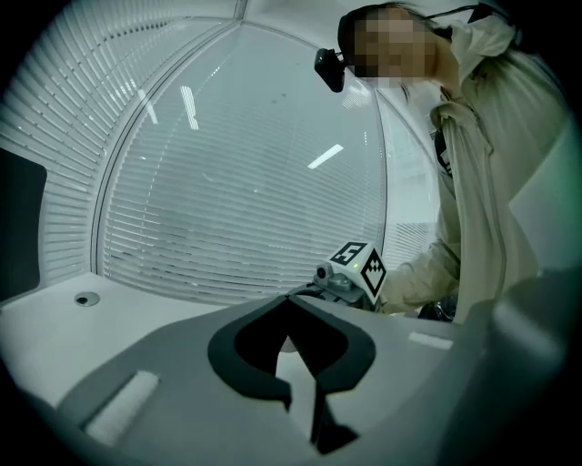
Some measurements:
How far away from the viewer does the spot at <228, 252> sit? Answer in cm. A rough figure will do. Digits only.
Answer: 39
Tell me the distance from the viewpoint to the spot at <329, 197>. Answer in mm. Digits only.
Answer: 520
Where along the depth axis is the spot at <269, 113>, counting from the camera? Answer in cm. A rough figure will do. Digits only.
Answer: 42
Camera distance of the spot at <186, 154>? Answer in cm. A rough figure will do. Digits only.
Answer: 33
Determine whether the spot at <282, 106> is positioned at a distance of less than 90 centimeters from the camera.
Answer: yes
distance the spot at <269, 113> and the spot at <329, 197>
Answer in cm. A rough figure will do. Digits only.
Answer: 40
